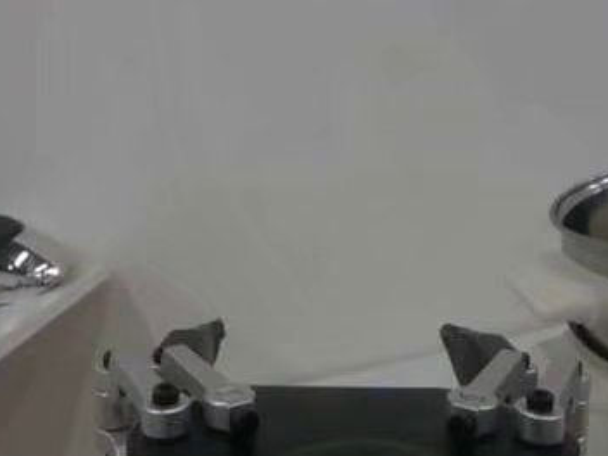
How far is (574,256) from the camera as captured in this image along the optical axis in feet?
1.107

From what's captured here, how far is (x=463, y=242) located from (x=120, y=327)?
444mm

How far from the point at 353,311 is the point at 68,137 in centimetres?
40.9

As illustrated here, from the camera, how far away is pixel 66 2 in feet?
2.166

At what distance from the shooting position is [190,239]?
0.706 meters

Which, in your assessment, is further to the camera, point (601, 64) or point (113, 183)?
point (113, 183)

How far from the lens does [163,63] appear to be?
2.180ft

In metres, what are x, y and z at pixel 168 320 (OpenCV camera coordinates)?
(-0.172, 0.116, 0.731)

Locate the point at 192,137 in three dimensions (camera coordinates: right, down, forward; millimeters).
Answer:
(-134, -109, 679)

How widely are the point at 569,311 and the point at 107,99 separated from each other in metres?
0.568

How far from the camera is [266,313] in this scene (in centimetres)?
71.9

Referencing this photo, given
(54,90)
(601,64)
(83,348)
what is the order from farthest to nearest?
1. (83,348)
2. (54,90)
3. (601,64)

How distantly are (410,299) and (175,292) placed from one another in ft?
0.960

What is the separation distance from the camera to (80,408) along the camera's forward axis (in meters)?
0.769

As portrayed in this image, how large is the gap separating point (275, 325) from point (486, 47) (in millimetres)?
417

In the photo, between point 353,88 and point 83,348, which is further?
point 83,348

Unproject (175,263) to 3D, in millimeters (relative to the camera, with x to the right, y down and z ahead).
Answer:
(-160, 43, 714)

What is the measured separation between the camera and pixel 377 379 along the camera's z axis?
0.688 m

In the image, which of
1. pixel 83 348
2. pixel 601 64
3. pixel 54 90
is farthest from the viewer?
pixel 83 348

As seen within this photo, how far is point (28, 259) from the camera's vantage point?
655mm

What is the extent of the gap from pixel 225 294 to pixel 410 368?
0.243m

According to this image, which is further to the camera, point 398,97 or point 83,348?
point 83,348

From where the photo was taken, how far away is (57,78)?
26.73 inches
